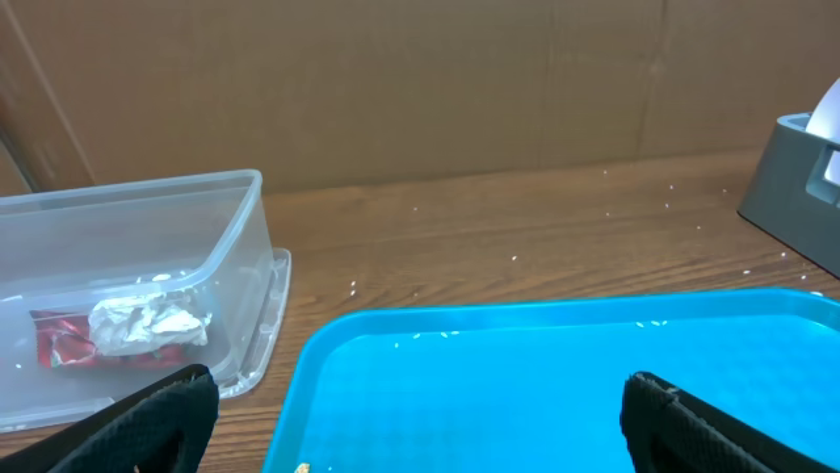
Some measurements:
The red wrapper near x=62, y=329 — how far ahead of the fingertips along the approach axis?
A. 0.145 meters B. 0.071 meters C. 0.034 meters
A. 0.145 meters
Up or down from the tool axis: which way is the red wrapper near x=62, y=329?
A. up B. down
B. down
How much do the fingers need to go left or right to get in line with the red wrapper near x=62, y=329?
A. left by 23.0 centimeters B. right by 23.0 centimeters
A. left by 23.0 centimeters
